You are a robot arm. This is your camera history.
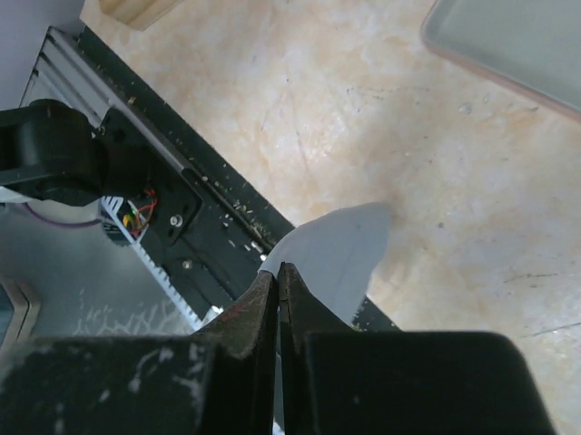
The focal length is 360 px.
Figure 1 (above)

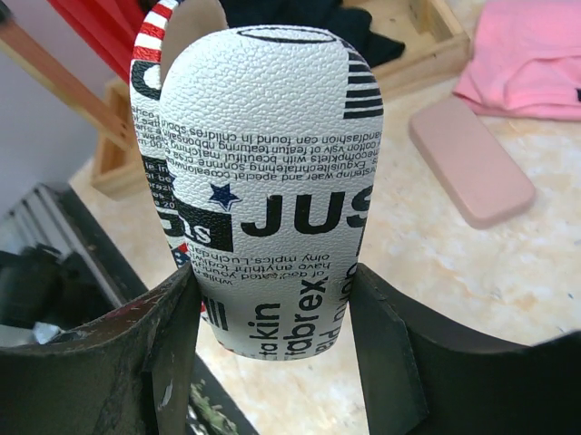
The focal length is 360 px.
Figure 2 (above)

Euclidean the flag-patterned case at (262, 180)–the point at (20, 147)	0.710 meters
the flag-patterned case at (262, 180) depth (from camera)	0.094 meters
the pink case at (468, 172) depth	0.383 meters
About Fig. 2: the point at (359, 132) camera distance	0.090 meters
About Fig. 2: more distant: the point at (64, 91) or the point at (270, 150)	the point at (64, 91)
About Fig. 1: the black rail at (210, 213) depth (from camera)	0.387 meters
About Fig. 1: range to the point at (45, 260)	0.547 meters
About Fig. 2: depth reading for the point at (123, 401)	0.062 meters
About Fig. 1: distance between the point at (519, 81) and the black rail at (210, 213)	0.299 meters
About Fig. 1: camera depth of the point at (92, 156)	0.328 meters
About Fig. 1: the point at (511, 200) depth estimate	0.253 meters
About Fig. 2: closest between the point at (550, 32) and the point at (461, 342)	the point at (461, 342)
